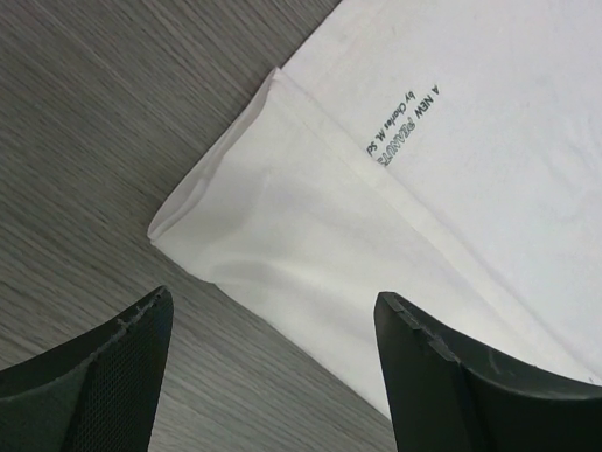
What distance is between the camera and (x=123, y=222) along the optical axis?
0.201 metres

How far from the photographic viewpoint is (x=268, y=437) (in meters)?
0.236

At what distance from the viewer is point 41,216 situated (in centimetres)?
18.7

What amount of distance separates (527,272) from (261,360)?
201 mm

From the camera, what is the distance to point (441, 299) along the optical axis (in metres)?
0.284

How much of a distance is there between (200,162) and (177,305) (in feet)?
0.222

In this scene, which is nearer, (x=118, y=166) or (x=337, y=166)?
(x=118, y=166)

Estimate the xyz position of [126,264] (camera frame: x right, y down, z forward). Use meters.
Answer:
(-0.078, 0.017, 0.202)

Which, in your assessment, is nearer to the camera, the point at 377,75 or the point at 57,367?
the point at 57,367

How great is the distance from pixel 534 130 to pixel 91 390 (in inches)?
12.70

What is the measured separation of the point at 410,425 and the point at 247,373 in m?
0.133

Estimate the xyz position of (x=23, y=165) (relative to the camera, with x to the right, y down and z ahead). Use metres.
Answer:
(-0.113, -0.025, 0.183)

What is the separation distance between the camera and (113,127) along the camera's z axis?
0.652 ft

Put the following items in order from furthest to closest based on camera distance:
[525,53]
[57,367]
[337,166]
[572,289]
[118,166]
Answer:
[572,289], [525,53], [337,166], [118,166], [57,367]

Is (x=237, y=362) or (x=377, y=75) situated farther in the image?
(x=377, y=75)

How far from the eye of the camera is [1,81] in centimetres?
18.0

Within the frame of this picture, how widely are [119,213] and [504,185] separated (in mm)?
240

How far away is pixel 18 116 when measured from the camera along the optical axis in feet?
0.599

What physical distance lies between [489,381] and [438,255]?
21.5 cm

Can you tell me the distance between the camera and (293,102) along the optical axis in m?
0.235

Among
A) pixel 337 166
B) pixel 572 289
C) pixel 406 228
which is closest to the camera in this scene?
pixel 337 166

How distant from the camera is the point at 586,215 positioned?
0.346 m

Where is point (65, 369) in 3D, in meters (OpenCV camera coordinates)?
(-0.042, 0.026, 0.080)
